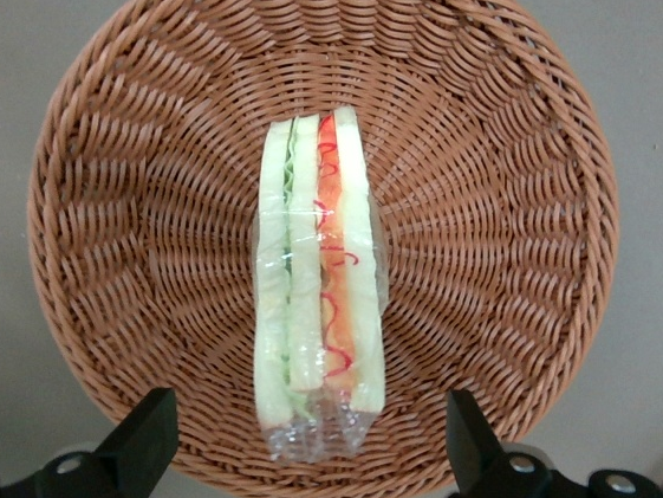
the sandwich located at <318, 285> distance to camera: 18.4 cm
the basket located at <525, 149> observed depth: 23.6 cm
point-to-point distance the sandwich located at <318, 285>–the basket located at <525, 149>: 13.6 cm
